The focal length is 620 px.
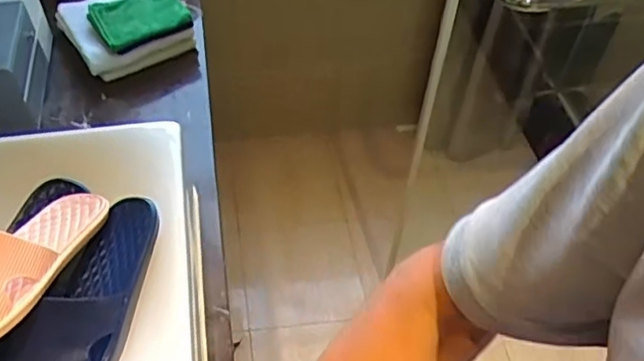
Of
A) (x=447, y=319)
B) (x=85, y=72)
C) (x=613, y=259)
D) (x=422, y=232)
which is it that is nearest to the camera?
(x=613, y=259)

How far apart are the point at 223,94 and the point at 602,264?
1.40m

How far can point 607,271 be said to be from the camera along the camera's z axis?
0.974ft

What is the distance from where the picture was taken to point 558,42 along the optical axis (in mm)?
1495

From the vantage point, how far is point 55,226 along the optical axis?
650 mm

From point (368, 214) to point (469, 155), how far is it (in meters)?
0.30

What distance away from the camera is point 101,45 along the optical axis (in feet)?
2.89

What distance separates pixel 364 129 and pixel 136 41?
0.87 metres

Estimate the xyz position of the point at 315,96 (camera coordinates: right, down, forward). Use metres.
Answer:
(-0.019, -0.224, 1.646)

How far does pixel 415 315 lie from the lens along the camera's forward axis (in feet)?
1.28

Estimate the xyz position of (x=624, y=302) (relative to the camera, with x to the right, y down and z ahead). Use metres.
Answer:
(0.129, 0.053, 0.275)

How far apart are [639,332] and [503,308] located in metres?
0.09

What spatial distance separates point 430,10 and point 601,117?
1.10m

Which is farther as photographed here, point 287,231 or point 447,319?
point 287,231

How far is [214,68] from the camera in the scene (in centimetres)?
150.9

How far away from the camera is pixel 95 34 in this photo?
889mm

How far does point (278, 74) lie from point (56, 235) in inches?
38.94

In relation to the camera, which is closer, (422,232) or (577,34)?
(577,34)

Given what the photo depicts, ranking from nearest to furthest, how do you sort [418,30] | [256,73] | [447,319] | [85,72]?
[447,319], [85,72], [418,30], [256,73]

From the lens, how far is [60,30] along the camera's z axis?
3.028 ft

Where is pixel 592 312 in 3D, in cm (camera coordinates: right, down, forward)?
(13.6, 6.7, 32.1)

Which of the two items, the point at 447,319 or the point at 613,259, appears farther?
the point at 447,319

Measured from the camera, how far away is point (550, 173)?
1.030ft
